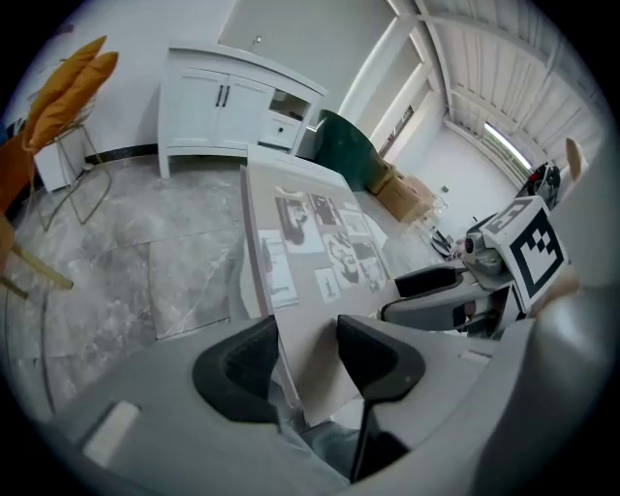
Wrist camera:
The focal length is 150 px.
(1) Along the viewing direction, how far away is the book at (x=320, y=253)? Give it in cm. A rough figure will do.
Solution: Approx. 12 centimeters.
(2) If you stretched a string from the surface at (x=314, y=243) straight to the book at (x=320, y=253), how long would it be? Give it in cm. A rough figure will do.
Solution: Approx. 1 centimeter.
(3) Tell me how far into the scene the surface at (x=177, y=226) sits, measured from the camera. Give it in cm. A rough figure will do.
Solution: Approx. 51 centimeters.
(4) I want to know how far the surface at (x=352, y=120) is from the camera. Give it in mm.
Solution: Approx. 1437 millimeters.
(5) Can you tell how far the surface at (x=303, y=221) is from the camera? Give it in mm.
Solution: Approx. 125 millimeters.
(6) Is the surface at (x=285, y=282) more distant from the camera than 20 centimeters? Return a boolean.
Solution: False
